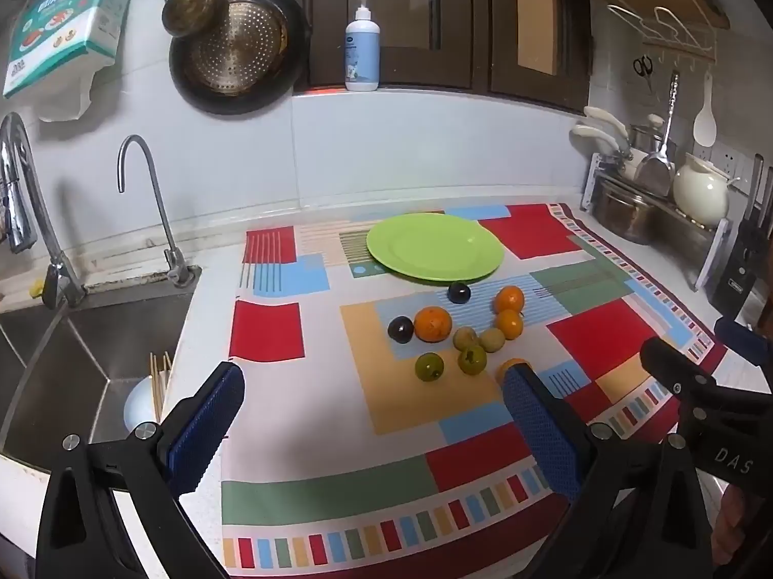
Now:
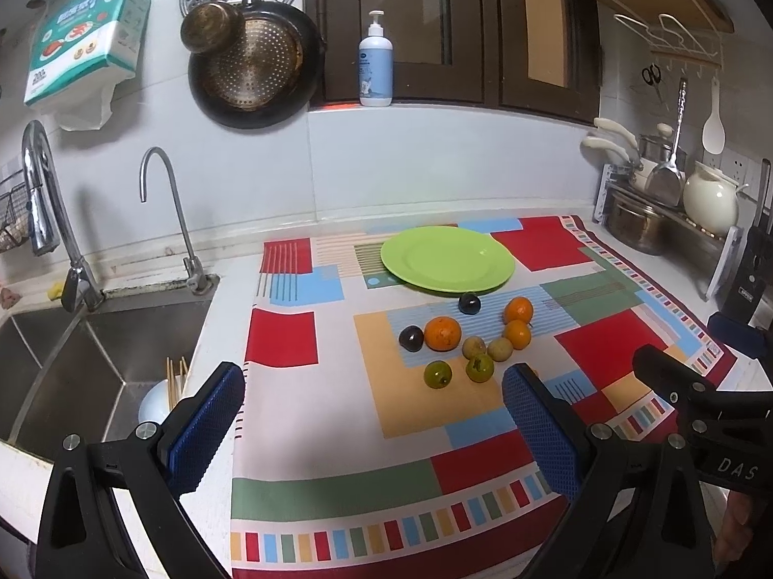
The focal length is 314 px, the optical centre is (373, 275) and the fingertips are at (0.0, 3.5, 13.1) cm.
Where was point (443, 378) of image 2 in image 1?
[434, 371]
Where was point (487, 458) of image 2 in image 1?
[483, 453]
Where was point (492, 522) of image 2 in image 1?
[491, 519]
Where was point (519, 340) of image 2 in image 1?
[511, 330]
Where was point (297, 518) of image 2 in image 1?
[290, 521]
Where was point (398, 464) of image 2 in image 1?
[391, 462]
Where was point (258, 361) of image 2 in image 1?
[243, 356]
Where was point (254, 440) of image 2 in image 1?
[242, 439]
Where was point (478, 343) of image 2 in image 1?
[470, 334]
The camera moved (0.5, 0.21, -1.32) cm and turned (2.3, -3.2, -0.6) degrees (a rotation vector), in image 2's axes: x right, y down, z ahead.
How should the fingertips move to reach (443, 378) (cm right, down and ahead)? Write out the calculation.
Same point in image 1: (434, 371)
Lens distortion: too large to triangulate
Depth by eye ≈ 29.2 cm
Right of the camera ≈ 6.9 cm
Down from the camera ≈ 10.2 cm
Offset = (right, down, depth) − fingertips = (6.9, 10.2, 29.2) − (0.0, 3.5, 13.1) = (6.9, 6.7, 16.1) cm
Between the fingers? no
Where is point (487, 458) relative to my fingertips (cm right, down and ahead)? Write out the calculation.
Same point in image 1: (483, 453)
Lens distortion: too large to triangulate
Depth by eye ≈ 22.6 cm
Right of the camera ≈ 10.0 cm
Down from the camera ≈ 15.9 cm
Offset = (right, down, depth) − fingertips = (10.0, 15.9, 22.6) − (0.0, 3.5, 13.1) = (10.0, 12.4, 9.5) cm
Between the fingers? no
